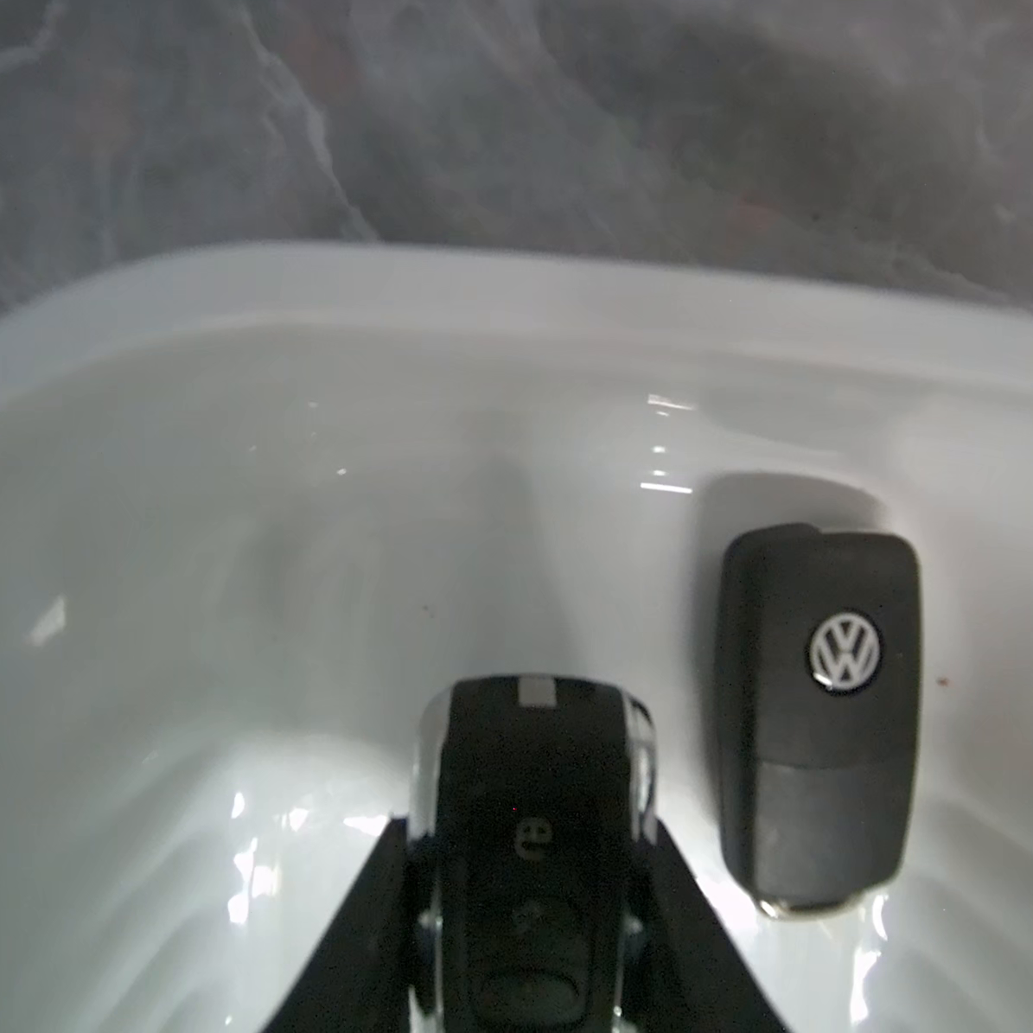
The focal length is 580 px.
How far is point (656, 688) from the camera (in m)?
0.117
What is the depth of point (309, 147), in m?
0.106
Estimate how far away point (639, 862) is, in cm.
7.3
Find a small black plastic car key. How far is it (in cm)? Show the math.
Position in the image: (822, 609)
Opposite edges: (815, 909), (819, 531)
Size in the image = √((819 - 815)² + (909 - 531)²) = 378 px
Physical size ≈ 6.5 cm
Distance from the camera = focal length × physical size / size in the image = 580 × 6.5 / 378 = 10.0 cm
